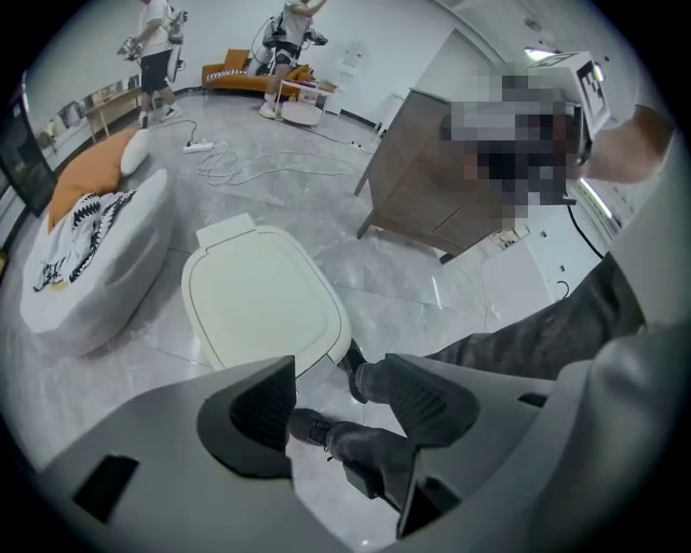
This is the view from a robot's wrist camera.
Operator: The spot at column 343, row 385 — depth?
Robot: around 574 mm
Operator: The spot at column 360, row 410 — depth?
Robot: around 550 mm
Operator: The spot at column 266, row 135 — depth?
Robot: around 1097 mm
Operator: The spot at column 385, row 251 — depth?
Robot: around 976 mm
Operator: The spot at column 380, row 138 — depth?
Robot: around 2169 mm
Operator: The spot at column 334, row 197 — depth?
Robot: around 1013 mm
